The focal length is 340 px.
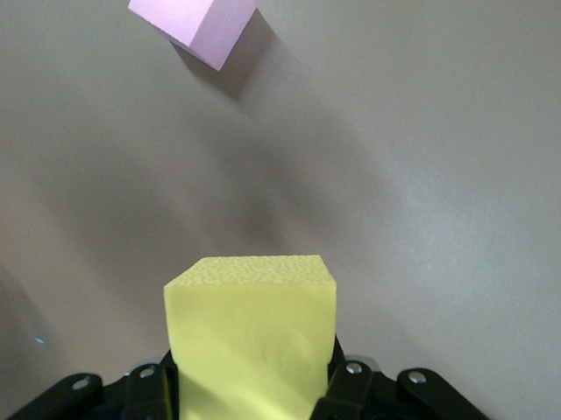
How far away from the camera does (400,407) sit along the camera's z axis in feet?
0.332

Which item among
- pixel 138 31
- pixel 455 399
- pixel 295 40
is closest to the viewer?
pixel 455 399

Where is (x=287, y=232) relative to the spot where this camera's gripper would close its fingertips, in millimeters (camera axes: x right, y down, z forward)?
(16, -41, 137)

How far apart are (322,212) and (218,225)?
96 millimetres

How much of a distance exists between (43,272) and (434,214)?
1.294 ft

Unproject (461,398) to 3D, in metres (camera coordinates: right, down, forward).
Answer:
(0.051, 0.054, 0.096)

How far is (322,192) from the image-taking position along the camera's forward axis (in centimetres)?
29.1

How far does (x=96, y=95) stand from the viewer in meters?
0.328

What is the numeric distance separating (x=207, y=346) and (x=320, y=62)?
9.69 inches

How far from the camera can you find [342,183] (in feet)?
0.942

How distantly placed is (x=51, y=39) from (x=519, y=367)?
0.518m

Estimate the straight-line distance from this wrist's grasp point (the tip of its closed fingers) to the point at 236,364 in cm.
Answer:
5.1

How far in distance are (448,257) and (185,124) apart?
25.6 centimetres

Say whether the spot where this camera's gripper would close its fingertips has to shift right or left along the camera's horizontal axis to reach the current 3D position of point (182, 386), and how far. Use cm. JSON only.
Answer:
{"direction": "left", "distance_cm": 2.6}

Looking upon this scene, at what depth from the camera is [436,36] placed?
0.858 ft

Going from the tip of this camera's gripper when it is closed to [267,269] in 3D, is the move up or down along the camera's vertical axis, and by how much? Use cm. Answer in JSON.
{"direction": "up", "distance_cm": 3.6}

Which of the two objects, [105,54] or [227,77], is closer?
[227,77]

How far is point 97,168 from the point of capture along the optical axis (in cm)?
33.5

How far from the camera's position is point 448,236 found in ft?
0.896

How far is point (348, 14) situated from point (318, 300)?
25.4 cm

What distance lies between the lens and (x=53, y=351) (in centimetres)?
36.7

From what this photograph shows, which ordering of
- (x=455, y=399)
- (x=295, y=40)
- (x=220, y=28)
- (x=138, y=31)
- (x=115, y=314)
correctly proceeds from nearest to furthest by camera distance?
(x=455, y=399) < (x=220, y=28) < (x=295, y=40) < (x=138, y=31) < (x=115, y=314)

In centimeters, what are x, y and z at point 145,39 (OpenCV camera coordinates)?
(-12.8, -16.0, 31.3)

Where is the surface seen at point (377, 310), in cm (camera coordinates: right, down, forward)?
(8.1, 8.5, 29.0)

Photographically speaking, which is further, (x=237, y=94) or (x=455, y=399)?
(x=237, y=94)

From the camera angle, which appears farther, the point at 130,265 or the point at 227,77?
the point at 130,265

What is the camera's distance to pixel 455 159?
0.876ft
